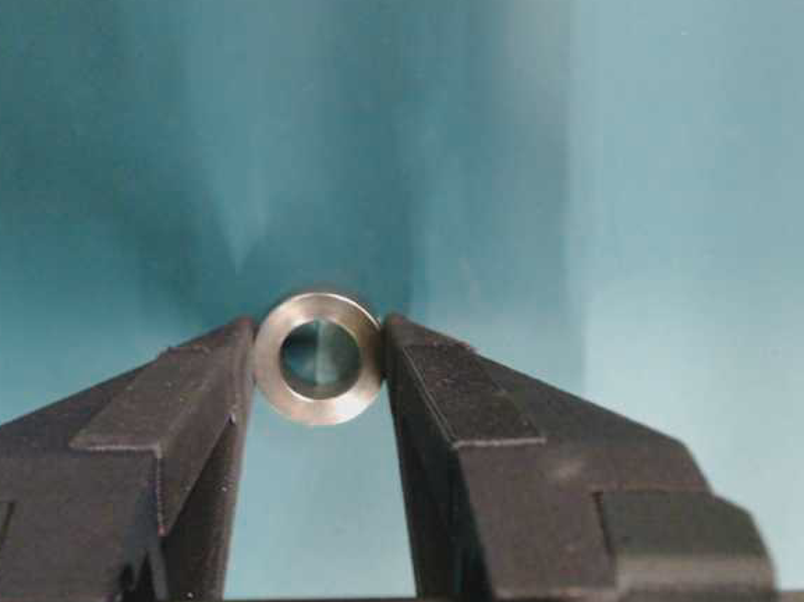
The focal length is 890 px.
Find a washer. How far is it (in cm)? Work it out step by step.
Pixel: (307, 403)
Endpoints: (315, 290), (320, 423)
Size in pixels = √((320 - 315)² + (423 - 290)²) = 133 px
True size ≈ 2.4 cm
Distance from the camera = focal length × true size / size in pixels = 890 × 2.4 / 133 = 16.1 cm
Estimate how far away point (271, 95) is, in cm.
15.8
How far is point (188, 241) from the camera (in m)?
0.16
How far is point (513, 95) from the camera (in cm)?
15.9
